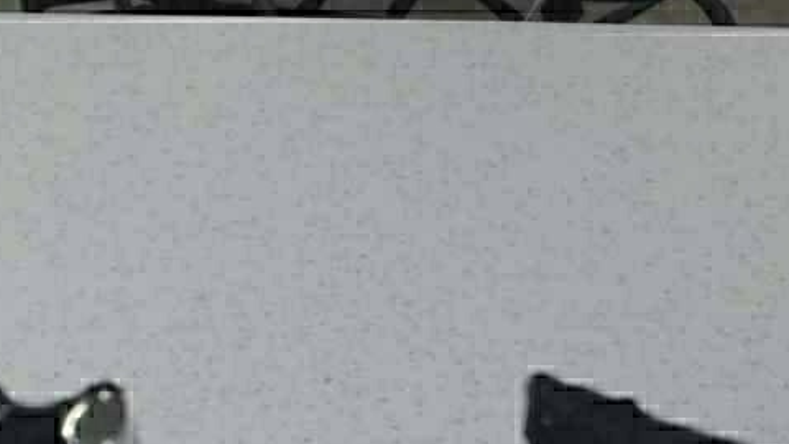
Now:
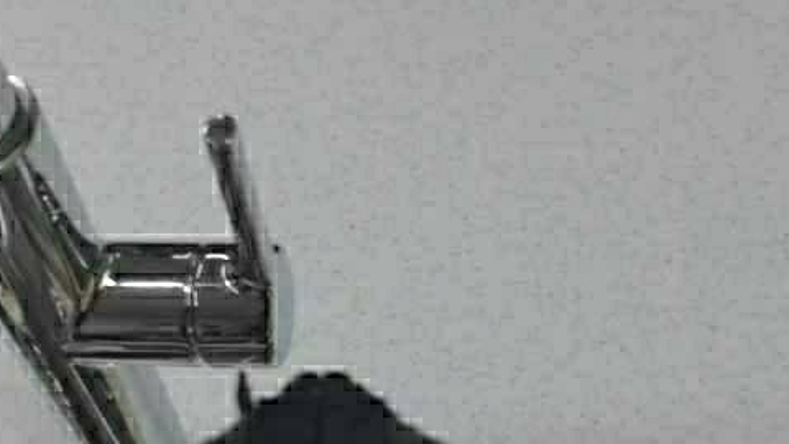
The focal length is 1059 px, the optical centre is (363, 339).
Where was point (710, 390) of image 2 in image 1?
out of view
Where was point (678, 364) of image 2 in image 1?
out of view
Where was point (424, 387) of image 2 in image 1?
out of view
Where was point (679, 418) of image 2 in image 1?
out of view
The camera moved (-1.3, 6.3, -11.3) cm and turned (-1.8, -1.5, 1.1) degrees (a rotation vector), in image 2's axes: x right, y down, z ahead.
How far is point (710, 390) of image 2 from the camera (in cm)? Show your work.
In image 1: out of view, so can't triangulate
Depth by eye ≈ 26.6 cm
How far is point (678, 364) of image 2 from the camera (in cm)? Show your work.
In image 1: out of view, so can't triangulate
Depth by eye ≈ 27.0 cm
